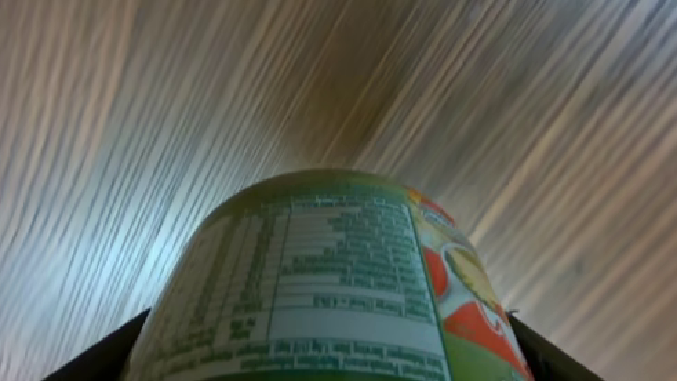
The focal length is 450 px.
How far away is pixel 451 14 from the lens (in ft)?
0.407

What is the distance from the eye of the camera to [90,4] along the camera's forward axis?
0.122 m

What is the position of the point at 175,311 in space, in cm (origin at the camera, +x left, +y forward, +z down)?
(2.5, 6.8, 1.8)

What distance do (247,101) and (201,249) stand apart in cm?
6.7

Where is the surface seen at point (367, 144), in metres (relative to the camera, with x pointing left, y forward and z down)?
(-0.009, 0.140, -0.015)

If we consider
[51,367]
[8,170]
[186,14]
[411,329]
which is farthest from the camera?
[51,367]

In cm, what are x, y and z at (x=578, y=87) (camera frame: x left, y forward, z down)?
(-7.2, 13.3, -3.1)

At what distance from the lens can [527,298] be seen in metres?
0.166

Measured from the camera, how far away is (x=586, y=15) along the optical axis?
0.407 ft

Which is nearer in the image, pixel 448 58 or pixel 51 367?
pixel 448 58

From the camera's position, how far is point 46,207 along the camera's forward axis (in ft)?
0.492

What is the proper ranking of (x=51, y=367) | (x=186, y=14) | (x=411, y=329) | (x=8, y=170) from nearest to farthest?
1. (x=411, y=329)
2. (x=186, y=14)
3. (x=8, y=170)
4. (x=51, y=367)

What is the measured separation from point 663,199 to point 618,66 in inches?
1.96

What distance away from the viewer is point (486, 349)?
0.210ft

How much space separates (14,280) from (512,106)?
0.184 m

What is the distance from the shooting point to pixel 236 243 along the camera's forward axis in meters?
0.074

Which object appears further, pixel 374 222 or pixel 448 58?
pixel 448 58

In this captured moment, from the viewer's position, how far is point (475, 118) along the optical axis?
0.449 ft

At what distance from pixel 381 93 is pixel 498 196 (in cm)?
5.3

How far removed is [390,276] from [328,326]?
0.013 metres

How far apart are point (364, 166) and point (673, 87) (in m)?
0.095

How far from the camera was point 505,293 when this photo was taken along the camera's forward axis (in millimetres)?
165
